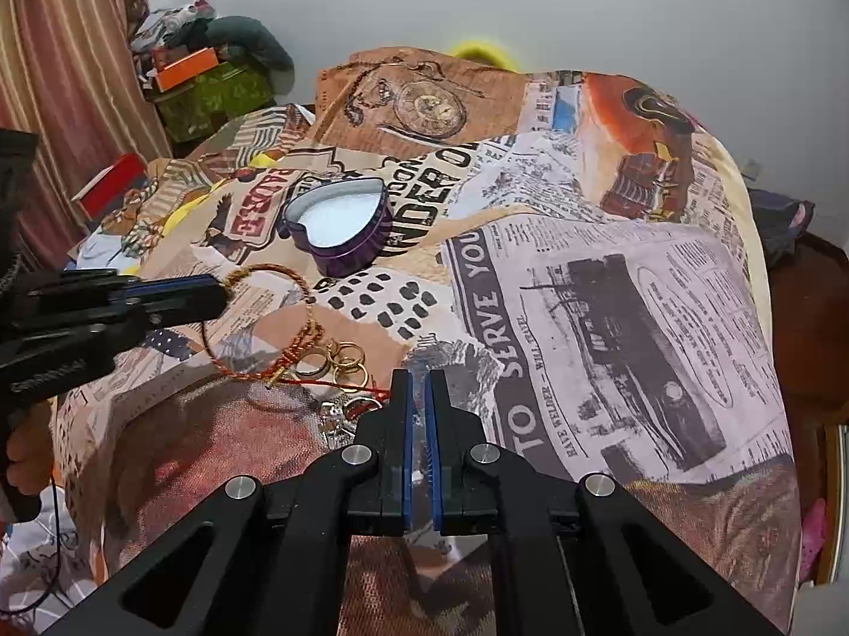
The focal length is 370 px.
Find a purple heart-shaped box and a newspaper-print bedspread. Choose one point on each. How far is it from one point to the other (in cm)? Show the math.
Purple heart-shaped box: pixel (340, 223), depth ≈ 32.0 cm
Newspaper-print bedspread: pixel (573, 258), depth ≈ 25.6 cm
Gap in the image plane ≈ 18.7 cm
Depth gap = 32.0 − 25.6 = 6.4 cm
Distance = √(gap in the image plane² + depth gap²) = √(18.7² + 6.4²) = 19.8 cm
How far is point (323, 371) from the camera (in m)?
0.200
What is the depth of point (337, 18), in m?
1.247
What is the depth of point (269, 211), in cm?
38.8
